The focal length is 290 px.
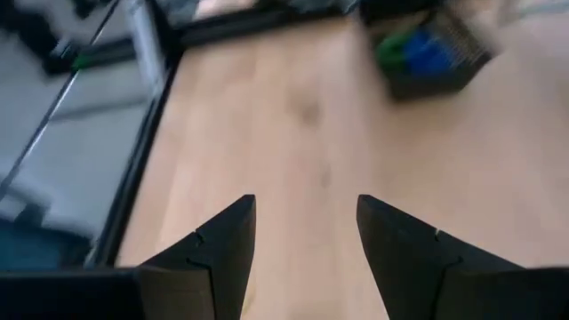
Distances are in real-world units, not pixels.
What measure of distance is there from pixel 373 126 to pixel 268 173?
131 mm

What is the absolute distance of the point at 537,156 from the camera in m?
0.267

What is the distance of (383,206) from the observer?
9.2 centimetres

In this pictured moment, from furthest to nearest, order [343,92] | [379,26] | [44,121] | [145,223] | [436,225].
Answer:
[44,121]
[379,26]
[343,92]
[145,223]
[436,225]

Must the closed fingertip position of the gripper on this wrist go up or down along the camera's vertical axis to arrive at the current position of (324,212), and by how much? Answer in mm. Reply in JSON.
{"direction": "down", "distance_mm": 35}

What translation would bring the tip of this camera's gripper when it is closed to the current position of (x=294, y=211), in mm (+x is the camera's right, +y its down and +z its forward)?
(1, 35, 184)

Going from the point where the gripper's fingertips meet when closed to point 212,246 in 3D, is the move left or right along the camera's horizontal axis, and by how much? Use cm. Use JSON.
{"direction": "left", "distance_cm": 2.7}

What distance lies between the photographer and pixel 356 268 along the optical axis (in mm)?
250

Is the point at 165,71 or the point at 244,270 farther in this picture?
the point at 165,71

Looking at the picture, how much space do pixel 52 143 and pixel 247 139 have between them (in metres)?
1.934

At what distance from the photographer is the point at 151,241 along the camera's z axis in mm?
312

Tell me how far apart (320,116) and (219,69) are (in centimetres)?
20.2

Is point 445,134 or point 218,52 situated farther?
point 218,52

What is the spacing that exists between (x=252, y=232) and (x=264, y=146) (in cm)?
25.7

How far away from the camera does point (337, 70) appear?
394 millimetres

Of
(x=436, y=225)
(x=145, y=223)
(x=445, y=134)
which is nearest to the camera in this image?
(x=436, y=225)

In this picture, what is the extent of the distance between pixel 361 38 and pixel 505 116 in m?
0.214

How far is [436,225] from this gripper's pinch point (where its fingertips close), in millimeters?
196

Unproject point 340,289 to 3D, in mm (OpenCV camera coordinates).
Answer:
(48, 111, 244)

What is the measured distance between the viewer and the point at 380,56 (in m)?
0.376

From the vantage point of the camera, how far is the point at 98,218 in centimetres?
34.6

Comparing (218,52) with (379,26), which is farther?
(218,52)

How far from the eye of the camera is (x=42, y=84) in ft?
6.992

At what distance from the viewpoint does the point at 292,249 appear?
0.272m

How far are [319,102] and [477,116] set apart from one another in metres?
0.175

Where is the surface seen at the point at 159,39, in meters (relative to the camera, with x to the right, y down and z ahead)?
(-0.206, -0.198, 0.478)

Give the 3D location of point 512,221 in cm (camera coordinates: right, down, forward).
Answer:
(19.4, 5.4, 24.2)
